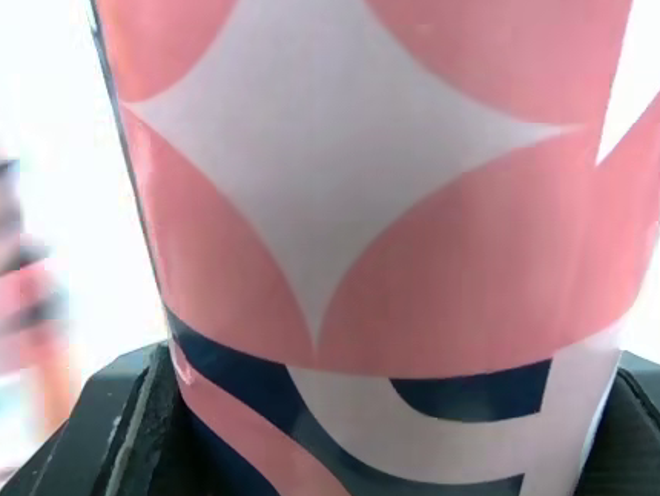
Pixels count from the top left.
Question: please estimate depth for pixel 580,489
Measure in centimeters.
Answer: 7.9 centimeters

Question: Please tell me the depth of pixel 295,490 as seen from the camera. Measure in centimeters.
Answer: 6.3 centimeters

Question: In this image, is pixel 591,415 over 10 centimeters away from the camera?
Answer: No

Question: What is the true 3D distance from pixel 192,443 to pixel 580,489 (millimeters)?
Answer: 52 millimeters

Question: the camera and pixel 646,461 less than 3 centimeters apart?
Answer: No

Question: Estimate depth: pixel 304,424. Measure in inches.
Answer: 2.3 inches

